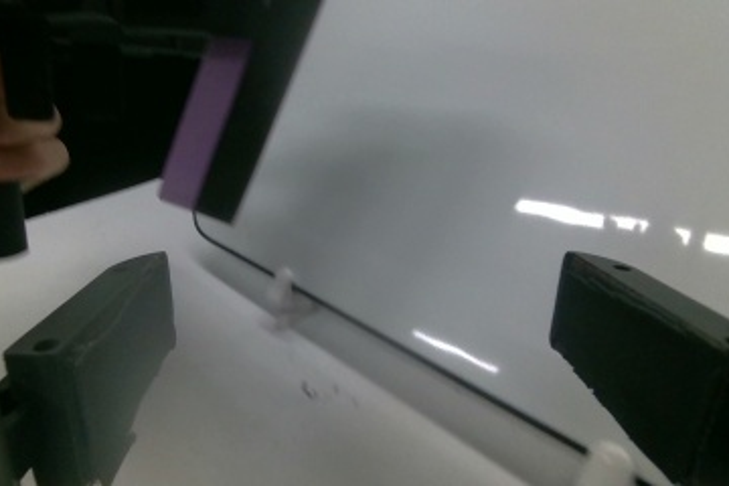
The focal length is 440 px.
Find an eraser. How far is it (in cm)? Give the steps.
Position in the image: (203, 112)
Endpoints: (173, 204), (232, 40)
Apparent size = √((232 - 173)² + (204 - 40)²) = 174 px
Actual size ≈ 5.7 cm
Distance = focal length × actual size / apparent size = 440 × 5.7 / 174 = 14.4 cm
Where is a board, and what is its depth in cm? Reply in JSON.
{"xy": [523, 130], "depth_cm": 19.1}
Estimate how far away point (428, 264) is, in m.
0.201
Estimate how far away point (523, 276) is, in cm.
17.4
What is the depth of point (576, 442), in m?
0.150
